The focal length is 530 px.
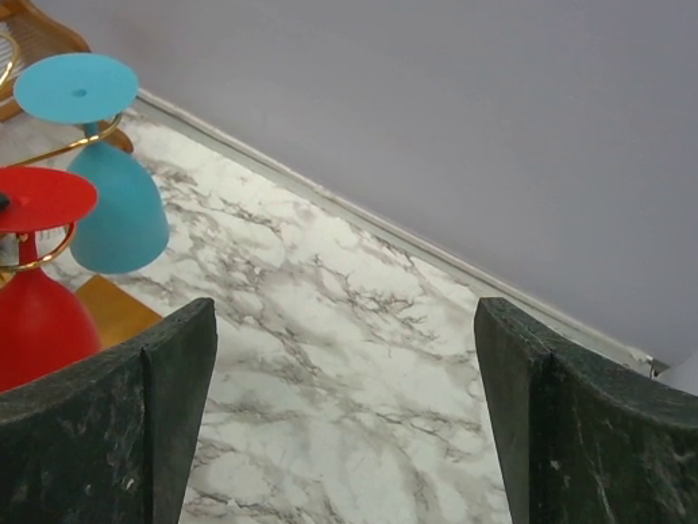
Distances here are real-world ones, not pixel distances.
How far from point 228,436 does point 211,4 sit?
535 mm

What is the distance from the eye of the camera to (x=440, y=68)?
0.585 metres

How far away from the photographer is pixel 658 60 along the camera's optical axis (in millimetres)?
468

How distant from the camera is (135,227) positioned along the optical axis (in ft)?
1.472

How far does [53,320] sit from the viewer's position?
13.17 inches

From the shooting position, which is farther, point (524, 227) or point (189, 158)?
point (189, 158)

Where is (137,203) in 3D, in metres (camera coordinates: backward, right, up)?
(-0.438, -0.173, 0.048)

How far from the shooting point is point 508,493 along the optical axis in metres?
0.121

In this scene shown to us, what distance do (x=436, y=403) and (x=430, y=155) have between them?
0.309 metres

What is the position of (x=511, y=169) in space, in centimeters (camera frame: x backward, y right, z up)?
(-63.3, 19.7, 11.2)

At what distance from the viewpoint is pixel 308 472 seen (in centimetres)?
57.6

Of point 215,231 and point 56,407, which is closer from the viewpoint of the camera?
point 56,407

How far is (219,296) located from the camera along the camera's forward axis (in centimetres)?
67.9

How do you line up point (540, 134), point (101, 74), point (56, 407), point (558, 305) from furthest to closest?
point (558, 305) → point (540, 134) → point (101, 74) → point (56, 407)

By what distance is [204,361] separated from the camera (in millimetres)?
139

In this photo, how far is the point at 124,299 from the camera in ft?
2.084

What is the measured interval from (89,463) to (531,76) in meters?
0.559

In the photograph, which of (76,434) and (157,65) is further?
(157,65)

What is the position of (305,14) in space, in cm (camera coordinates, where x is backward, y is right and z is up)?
(-62.3, -5.1, 29.5)

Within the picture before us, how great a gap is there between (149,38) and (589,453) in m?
0.860

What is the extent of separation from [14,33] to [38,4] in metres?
0.218

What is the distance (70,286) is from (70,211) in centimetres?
40.1

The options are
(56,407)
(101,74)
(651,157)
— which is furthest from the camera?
(651,157)
